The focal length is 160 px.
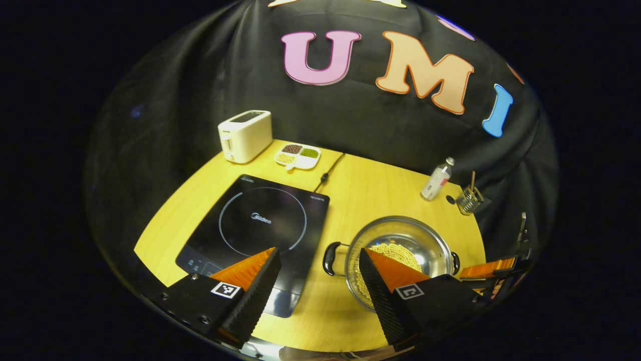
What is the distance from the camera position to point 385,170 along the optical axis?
0.592 m

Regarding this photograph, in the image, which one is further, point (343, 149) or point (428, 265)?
point (343, 149)

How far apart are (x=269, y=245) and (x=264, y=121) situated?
19.17 inches

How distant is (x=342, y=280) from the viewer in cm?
27.7

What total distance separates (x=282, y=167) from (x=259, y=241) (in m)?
0.332

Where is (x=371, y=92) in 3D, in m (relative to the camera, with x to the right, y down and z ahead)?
(0.173, -0.345, 0.439)

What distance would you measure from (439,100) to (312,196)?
55.5 centimetres

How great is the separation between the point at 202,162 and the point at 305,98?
59.8 centimetres

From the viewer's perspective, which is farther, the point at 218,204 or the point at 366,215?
the point at 366,215

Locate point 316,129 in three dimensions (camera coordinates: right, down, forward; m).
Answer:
(-0.015, -0.243, 0.606)

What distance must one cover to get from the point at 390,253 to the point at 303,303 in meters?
0.229

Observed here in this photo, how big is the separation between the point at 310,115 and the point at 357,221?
18.29 inches

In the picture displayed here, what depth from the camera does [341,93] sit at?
473 mm

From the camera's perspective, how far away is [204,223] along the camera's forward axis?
0.920ft

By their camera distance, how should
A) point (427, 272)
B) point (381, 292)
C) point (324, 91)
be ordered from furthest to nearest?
point (324, 91) → point (427, 272) → point (381, 292)

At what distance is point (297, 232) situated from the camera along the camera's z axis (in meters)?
0.314

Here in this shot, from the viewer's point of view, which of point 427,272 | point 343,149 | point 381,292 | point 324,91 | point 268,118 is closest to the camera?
point 381,292

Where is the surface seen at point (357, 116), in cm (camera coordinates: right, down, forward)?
(13.4, -26.9, 51.8)

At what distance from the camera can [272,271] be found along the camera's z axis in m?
0.116

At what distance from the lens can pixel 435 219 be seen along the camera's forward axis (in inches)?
16.38

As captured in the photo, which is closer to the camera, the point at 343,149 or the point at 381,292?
the point at 381,292

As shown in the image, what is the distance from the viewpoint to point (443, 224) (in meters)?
0.399

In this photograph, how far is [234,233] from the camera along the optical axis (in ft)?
0.920
